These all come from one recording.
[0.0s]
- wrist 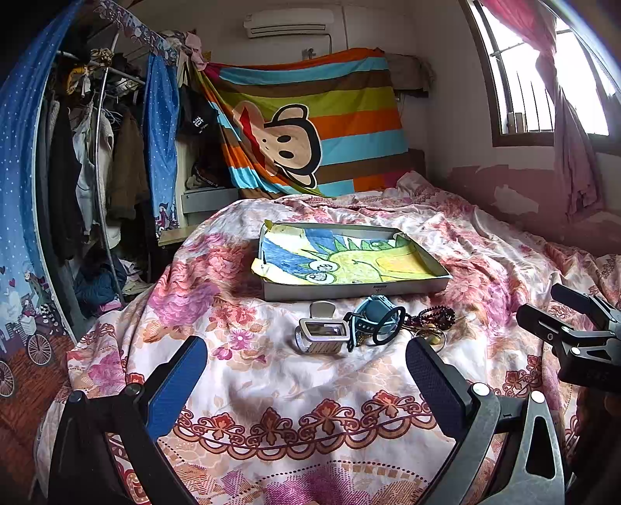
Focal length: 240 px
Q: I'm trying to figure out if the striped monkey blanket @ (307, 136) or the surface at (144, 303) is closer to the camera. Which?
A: the surface at (144, 303)
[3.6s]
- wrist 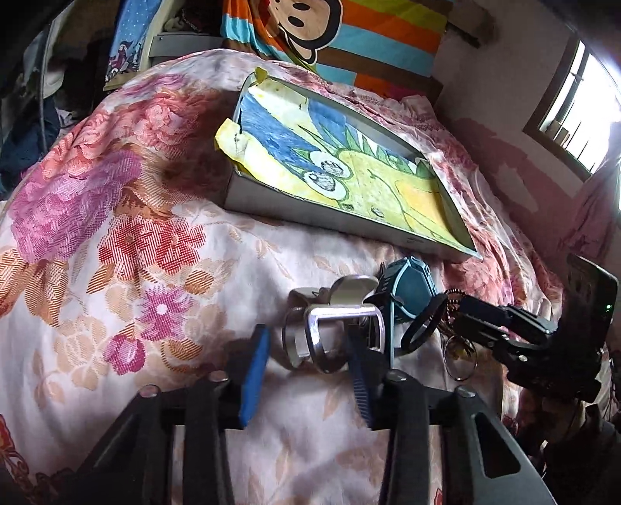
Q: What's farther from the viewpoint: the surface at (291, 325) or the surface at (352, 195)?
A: the surface at (352, 195)
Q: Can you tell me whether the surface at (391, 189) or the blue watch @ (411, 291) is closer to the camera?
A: the blue watch @ (411, 291)
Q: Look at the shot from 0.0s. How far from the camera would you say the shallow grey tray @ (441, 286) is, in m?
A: 0.403m
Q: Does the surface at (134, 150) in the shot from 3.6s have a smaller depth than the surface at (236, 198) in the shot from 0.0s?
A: yes
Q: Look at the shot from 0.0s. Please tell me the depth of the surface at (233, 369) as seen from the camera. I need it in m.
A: 0.242m
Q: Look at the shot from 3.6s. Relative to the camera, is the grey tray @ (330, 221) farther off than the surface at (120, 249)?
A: yes
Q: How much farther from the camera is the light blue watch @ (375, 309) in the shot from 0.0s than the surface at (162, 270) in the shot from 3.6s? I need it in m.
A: 0.211m
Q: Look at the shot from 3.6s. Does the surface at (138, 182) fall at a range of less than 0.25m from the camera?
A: yes
